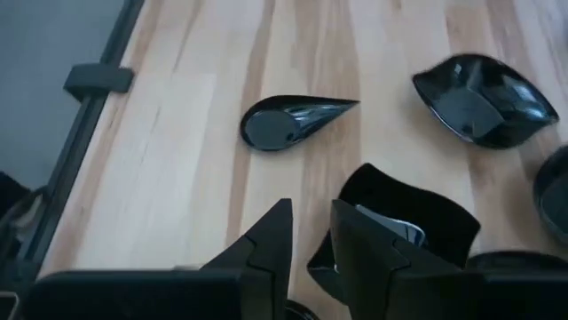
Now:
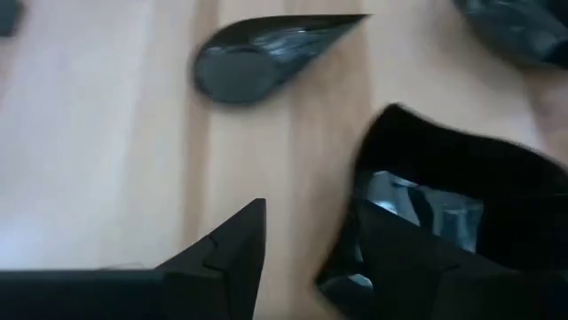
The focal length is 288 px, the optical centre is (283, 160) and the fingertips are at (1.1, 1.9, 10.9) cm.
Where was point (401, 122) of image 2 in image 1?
[372, 174]
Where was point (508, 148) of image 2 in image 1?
[436, 197]
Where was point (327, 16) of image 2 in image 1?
[334, 99]
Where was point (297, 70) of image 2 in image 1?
[310, 133]
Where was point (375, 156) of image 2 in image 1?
[354, 194]
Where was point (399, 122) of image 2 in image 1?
[371, 174]
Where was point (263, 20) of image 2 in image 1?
[291, 96]
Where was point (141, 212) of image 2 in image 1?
[201, 218]
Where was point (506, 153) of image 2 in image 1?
[432, 200]
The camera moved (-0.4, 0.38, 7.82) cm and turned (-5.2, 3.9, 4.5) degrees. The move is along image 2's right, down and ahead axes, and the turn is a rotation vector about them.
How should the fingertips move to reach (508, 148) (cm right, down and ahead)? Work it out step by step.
Match in image 1: (436, 197)
Lens distortion: small
With the camera's turn undone = (436, 197) rotated by (5.2, -3.9, -4.5) degrees = (412, 159)
Disparity in x = 412 - 508 = -96 px
Pixels from centre = 412 - 283 = 129 px
Depth = (focal length * move right - pixels from centre * move ahead) / disparity = (288 * (-0.4) - 129 * 7.82) / (-96) = (-115.2 - 1008.78) / (-96) = -1123.98 / (-96) = 11.7 cm
Right of the camera ≈ 9.3 cm
Down from the camera ≈ -0.5 cm
From the fingertips = (right, down, depth) - fingertips = (9.3, -0.5, 11.7) - (1.1, 1.9, 10.9) = (8.2, -2.4, 0.8) cm
Between the fingers? no
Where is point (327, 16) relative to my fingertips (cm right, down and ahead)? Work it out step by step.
Match in image 1: (334, 99)
Lens distortion: small
With the camera's turn undone = (334, 99) rotated by (5.2, -3.9, -4.5) degrees = (309, 69)
Disparity in y = 69 - 16 = 53 px
Pixels from centre = 69 - 160 = -91 px
Depth = (focal length * move down - pixels from centre * move ahead) / disparity = (288 * 0.38 - (-91) * 7.82) / 53 = (109.44 - (-711.62)) / 53 = 821.06 / 53 = 15.5 cm
Right of the camera = (x - centre x) * depth / focal length = (327 - 283) * 15.5 / 288 = 2.4 cm
Down from the camera = (y - centre y) * depth / focal length = (16 - 160) * 15.5 / 288 = -7.8 cm
From the fingertips = (right, down, depth) - fingertips = (2.4, -7.8, 15.5) - (1.1, 1.9, 10.9) = (1.3, -9.7, 4.6) cm
Between the fingers? no
